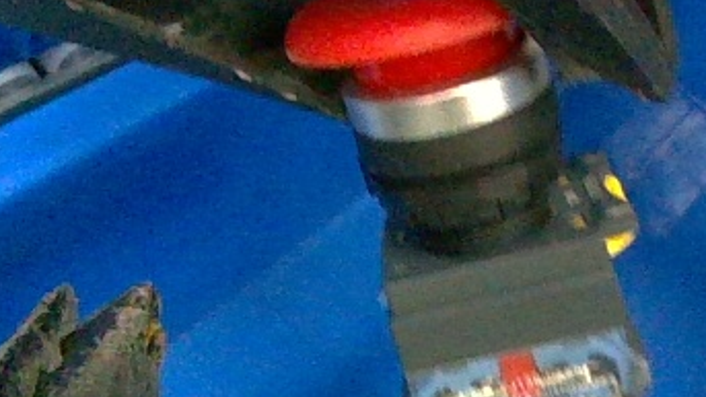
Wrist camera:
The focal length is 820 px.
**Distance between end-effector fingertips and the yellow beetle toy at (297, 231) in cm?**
No yellow beetle toy in view, so I can't say.

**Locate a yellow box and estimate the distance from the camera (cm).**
I can't answer that: there isn't a yellow box in the photo.

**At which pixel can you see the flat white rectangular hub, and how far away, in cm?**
This photo doesn't show any flat white rectangular hub.

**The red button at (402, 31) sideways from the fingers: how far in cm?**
Roughly 1.3 cm to the left for the red button at (402, 31).

